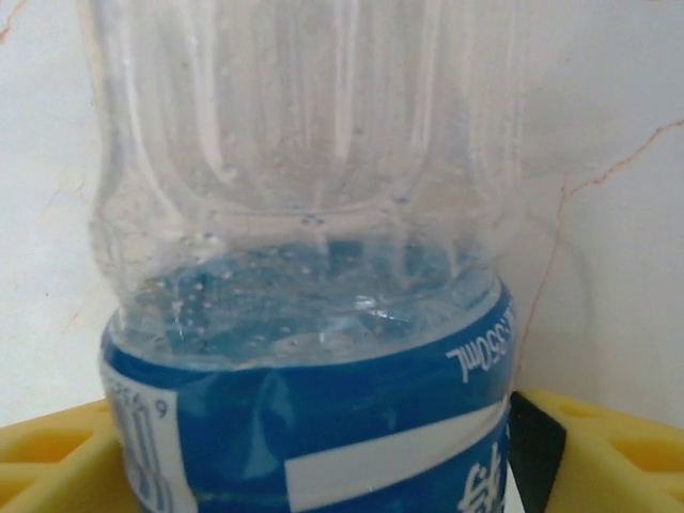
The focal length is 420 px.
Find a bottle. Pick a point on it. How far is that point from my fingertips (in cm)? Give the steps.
Where the fingertips would meet: at (345, 406), depth ≈ 9.4 cm
Bottle: at (305, 208), depth ≈ 10.7 cm
Forward = object depth - fingertip depth = 10.7 - 9.4 = 1.3 cm
Right of the fingertips ≈ -1.0 cm
Down from the fingertips ≈ -4.6 cm
Total distance = sqrt(forward^2 + right^2 + down^2) = sqrt(1.3^2 + (-1.0)^2 + (-4.6)^2) = 4.9 cm
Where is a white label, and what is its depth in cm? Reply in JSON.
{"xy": [143, 410], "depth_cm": 5.6}
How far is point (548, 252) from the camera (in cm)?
9.6
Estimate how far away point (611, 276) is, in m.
0.093
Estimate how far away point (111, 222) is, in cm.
11.9
